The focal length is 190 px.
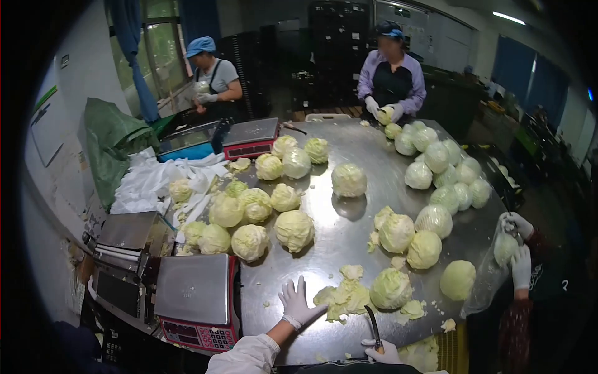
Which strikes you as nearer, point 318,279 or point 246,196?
point 318,279

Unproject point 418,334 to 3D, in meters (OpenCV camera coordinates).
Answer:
(0.338, 0.481, 0.446)

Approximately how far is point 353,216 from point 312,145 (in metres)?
0.38

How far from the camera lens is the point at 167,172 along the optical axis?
0.81m

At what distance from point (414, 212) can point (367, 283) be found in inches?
16.33

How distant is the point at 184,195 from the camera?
0.80m

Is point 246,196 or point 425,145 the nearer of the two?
point 246,196

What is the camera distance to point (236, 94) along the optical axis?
1.33 metres

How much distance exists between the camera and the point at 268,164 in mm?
804

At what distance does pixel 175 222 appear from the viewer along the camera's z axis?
2.518 ft

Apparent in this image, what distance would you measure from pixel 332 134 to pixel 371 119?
0.41 meters

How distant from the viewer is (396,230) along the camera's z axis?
1.817 ft

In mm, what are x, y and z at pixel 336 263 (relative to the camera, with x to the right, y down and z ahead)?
(59, 244, 615)

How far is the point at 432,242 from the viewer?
51.2 cm

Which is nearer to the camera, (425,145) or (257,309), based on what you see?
(257,309)

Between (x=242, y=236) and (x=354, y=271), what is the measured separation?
0.38 meters

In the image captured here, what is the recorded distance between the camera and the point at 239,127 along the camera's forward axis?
1.09m

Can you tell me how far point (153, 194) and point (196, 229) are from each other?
19.38 inches

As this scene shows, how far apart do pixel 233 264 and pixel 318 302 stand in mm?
301

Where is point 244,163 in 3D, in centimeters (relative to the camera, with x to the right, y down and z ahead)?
(-40.2, -15.4, 98.5)

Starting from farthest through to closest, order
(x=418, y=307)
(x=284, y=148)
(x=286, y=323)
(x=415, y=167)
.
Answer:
(x=284, y=148), (x=415, y=167), (x=418, y=307), (x=286, y=323)

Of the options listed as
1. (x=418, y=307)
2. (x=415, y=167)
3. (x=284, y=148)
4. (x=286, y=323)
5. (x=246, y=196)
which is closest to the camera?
(x=286, y=323)

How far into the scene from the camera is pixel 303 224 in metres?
0.59
